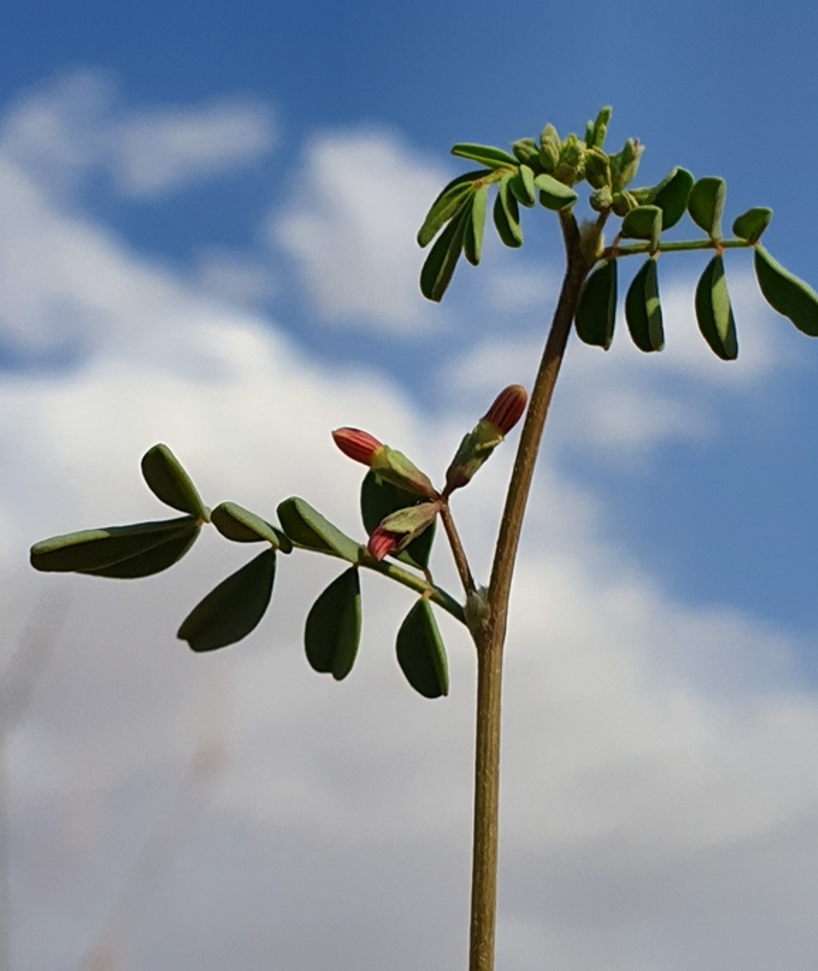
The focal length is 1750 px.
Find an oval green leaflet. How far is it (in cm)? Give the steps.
Position in the image: (118, 549)
Edge pixels: (31, 560), (194, 539)
Span in pixels = sqrt((194 - 31)**2 + (560 - 539)**2) = 164 px
Real span ~ 1.2 cm
Depth = focal length * real span / span in pixels = 1750 * 1.2 / 164 = 12.8 cm
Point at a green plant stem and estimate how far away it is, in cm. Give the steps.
Position in the image: (676, 247)
Edge pixels: (603, 253), (753, 243)
Span in pixels = sqrt((753 - 603)**2 + (253 - 243)**2) = 150 px
Real span ~ 1.1 cm
Depth = focal length * real span / span in pixels = 1750 * 1.1 / 150 = 12.8 cm
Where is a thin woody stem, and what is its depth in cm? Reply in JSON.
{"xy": [457, 549], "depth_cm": 11.9}
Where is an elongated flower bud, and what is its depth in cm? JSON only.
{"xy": [485, 437], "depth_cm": 12.2}
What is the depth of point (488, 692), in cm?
11.2
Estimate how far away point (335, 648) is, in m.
0.129
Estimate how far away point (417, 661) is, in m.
0.128
